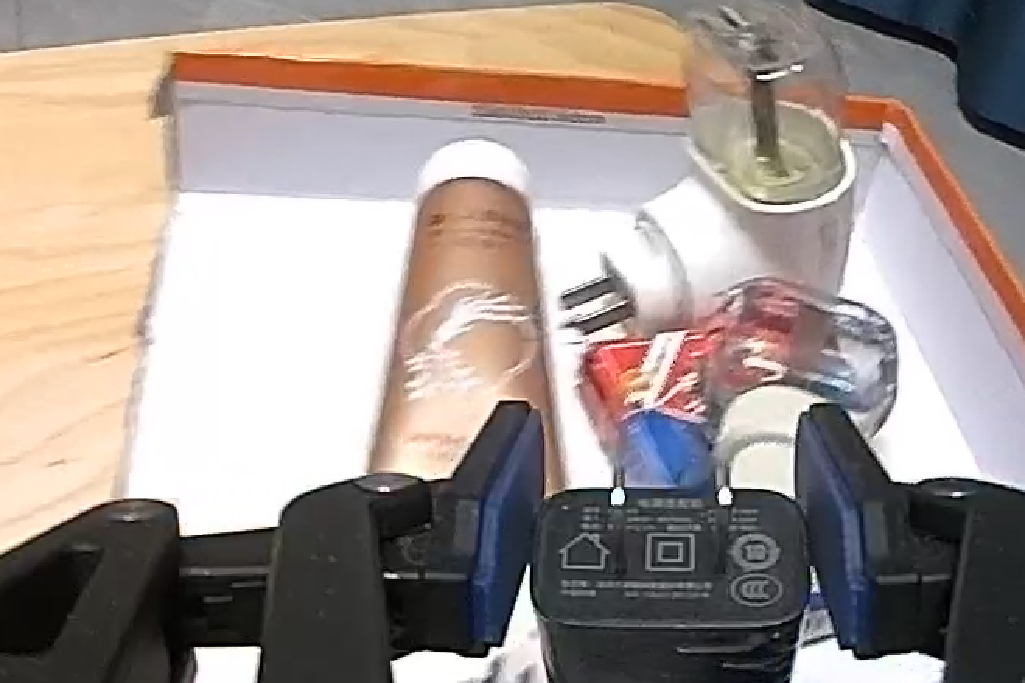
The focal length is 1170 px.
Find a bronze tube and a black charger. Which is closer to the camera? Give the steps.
Bronze tube: pixel (465, 319), depth ~ 28.6 cm
Black charger: pixel (668, 598), depth ~ 11.3 cm
Compare the depths: 11.3 < 28.6
Closer to the camera: black charger
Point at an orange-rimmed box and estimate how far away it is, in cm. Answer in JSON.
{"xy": [941, 271], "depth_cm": 34.9}
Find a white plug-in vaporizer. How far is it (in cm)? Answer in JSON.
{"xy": [756, 193], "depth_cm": 30.6}
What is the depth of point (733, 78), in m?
0.307
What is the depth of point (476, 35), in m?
0.459
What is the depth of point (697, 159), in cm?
31.7
